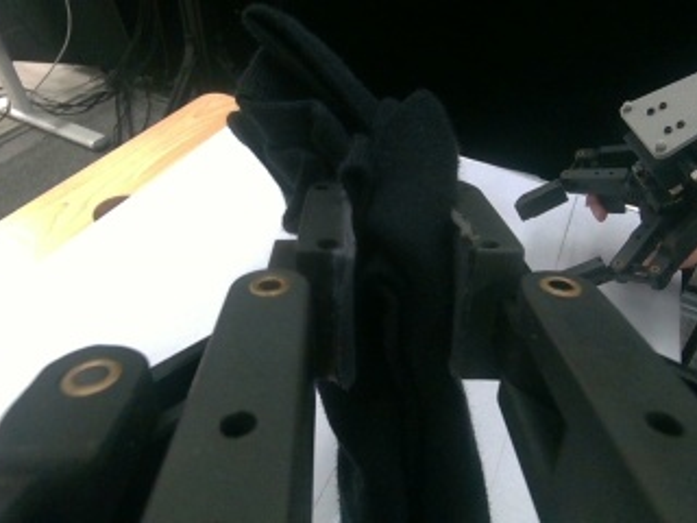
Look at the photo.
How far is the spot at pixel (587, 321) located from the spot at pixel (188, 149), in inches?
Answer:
22.3
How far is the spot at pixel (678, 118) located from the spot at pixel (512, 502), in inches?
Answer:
9.9
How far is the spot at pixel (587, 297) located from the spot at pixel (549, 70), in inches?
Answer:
40.3
